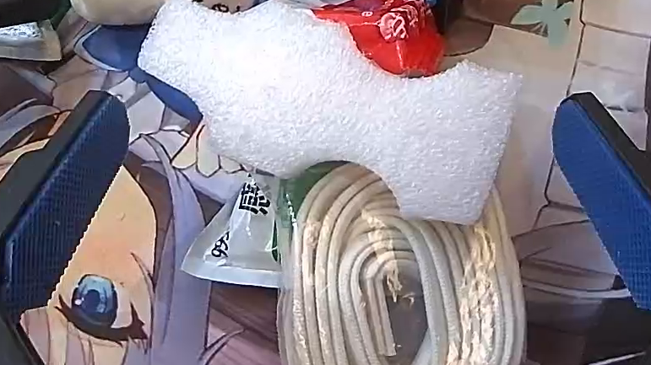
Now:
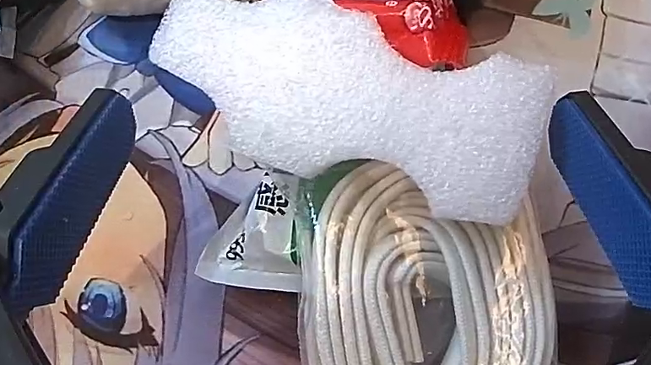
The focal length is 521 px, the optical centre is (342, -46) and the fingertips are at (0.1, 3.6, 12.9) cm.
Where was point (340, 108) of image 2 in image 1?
[313, 112]
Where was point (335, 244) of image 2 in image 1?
[312, 241]
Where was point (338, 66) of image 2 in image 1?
[312, 72]
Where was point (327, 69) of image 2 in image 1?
[301, 76]
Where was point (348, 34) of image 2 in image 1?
[322, 43]
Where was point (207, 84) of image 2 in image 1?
[191, 89]
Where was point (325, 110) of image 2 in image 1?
[299, 114]
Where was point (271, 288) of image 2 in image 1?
[254, 284]
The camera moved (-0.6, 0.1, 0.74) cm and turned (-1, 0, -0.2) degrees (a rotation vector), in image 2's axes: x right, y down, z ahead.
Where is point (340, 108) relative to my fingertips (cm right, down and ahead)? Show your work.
Same point in image 1: (313, 112)
Lens distortion: small
Without the rotation = (313, 112) rotated by (1, 0, 0.2) degrees = (313, 102)
Parallax in x = 313 - 340 = -27 px
Pixels from centre = 313 - 342 = -29 px
Depth = (focal length * move right - pixels from centre * move ahead) / parallax = (521 * (-0.6) - (-29) * 0.74) / (-27) = (-312.6 - (-21.46)) / (-27) = -291.14 / (-27) = 10.8 cm
Right of the camera = (x - centre x) * depth / focal length = (340 - 342) * 10.8 / 521 = 0.0 cm
Down from the camera = (y - centre y) * depth / focal length = (108 - (-46)) * 10.8 / 521 = 3.2 cm
Offset = (right, down, depth) - fingertips = (0.0, 3.2, 10.8) - (0.1, 3.6, 12.9) = (-0.1, -0.4, -2.1) cm
Is that point where the fingertips would close? yes
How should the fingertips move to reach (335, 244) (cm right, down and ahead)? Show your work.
Same point in image 1: (312, 241)
Lens distortion: too large to triangulate
Depth ~ 10.9 cm
Right of the camera ~ -0.2 cm
Down from the camera ~ 6.8 cm
Offset = (right, down, depth) - fingertips = (-0.2, 6.8, 10.9) - (0.1, 3.6, 12.9) = (-0.3, 3.2, -2.0) cm
Is that point where the fingertips would close? no
